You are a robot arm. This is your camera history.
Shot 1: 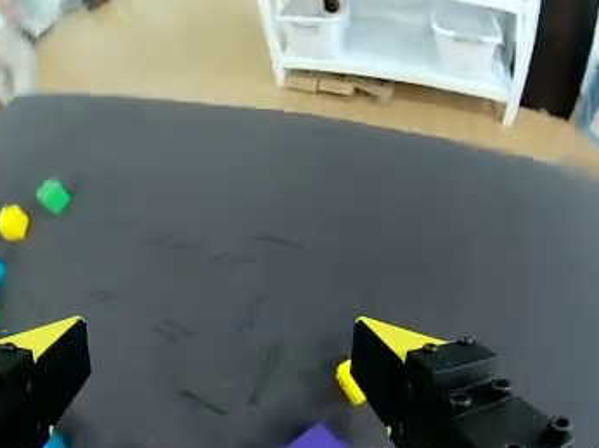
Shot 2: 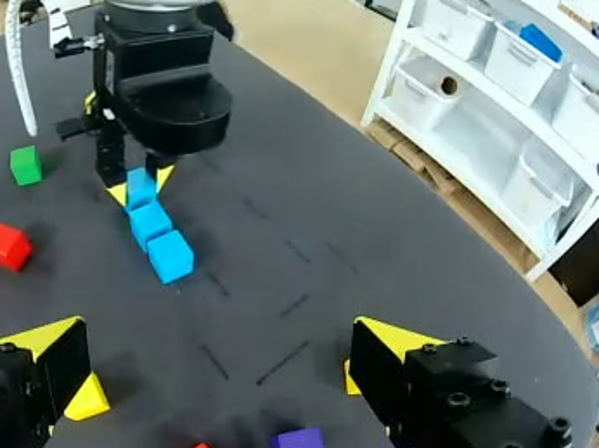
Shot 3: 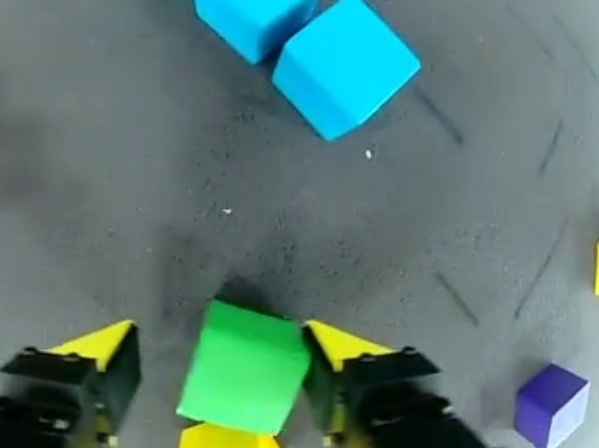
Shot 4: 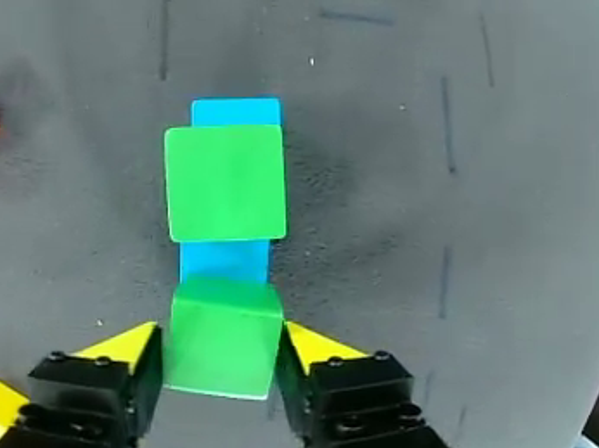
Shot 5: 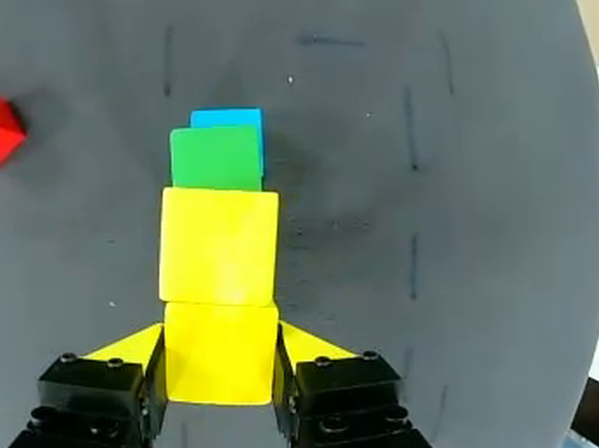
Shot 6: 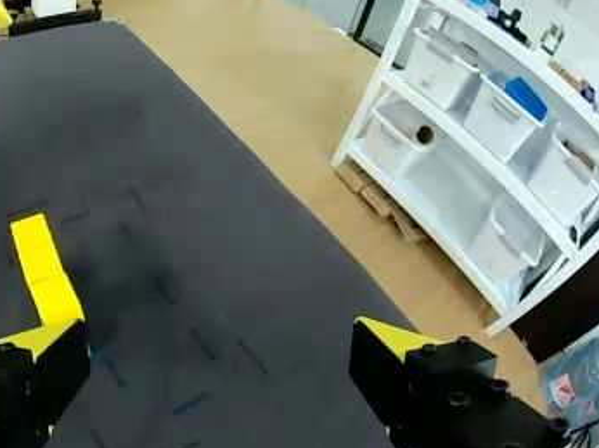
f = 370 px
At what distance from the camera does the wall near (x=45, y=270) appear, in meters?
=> about 0.22 m
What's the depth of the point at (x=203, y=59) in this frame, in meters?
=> about 2.04 m
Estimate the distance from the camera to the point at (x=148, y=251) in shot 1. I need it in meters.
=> about 0.35 m
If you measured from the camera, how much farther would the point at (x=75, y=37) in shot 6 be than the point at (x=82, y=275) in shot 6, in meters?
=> about 0.26 m
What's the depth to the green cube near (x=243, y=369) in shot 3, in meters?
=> about 0.09 m
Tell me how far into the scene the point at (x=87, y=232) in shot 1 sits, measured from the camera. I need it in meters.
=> about 0.37 m
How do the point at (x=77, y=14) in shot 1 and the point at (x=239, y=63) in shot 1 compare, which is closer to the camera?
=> the point at (x=239, y=63) in shot 1
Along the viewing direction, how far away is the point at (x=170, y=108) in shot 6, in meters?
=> about 0.52 m
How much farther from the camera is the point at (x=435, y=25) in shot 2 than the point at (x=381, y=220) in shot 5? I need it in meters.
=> 1.06 m
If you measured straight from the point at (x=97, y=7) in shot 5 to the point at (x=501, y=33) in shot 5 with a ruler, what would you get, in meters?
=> about 0.26 m
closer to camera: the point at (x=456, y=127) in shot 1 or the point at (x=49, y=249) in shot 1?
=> the point at (x=49, y=249) in shot 1
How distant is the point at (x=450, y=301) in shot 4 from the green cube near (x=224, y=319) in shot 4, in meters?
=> about 0.13 m
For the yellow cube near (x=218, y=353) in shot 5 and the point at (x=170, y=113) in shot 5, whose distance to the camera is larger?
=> the point at (x=170, y=113) in shot 5
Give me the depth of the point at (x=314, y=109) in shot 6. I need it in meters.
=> about 2.08 m
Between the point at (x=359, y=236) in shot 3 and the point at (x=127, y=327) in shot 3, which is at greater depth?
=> the point at (x=359, y=236) in shot 3
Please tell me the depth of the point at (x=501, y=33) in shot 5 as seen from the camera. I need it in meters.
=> about 0.20 m
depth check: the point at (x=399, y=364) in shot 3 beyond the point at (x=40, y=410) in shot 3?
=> yes
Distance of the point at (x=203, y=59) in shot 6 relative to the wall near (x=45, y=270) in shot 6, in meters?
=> about 2.14 m
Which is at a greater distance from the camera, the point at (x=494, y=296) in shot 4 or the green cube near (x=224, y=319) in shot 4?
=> the point at (x=494, y=296) in shot 4
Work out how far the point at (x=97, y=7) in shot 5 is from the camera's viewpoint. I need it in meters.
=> about 0.16 m
